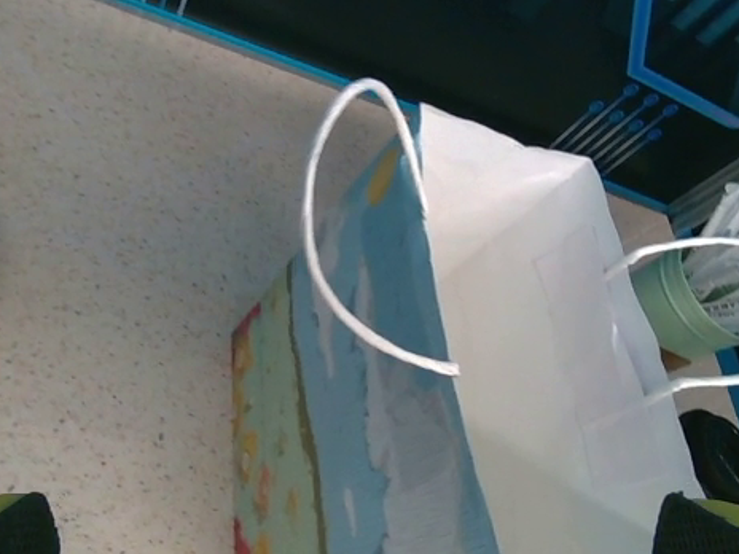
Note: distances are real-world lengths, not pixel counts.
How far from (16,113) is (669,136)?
0.782 metres

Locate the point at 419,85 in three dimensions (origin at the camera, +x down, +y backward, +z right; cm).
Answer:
(-22.9, -75.2, 5.9)

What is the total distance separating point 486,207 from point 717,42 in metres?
0.552

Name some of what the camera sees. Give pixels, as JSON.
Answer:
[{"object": "handle", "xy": [309, 223]}]

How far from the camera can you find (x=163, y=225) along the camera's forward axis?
0.498 metres

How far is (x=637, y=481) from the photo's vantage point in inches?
10.95

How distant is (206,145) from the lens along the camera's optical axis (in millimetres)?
560

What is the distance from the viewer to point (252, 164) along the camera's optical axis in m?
0.578

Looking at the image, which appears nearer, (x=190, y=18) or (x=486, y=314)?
(x=486, y=314)

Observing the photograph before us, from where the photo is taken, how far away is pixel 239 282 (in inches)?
20.05

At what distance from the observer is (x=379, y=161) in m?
0.299

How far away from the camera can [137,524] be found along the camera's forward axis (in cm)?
38.4

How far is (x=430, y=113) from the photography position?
0.286m

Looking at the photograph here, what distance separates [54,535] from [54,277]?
387mm

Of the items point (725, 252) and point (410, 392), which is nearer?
point (410, 392)

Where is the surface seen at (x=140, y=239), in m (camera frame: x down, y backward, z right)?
(-0.029, -0.481, -0.180)

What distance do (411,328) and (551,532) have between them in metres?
0.147

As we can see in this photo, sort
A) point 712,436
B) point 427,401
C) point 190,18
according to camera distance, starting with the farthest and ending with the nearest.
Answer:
point 190,18, point 712,436, point 427,401
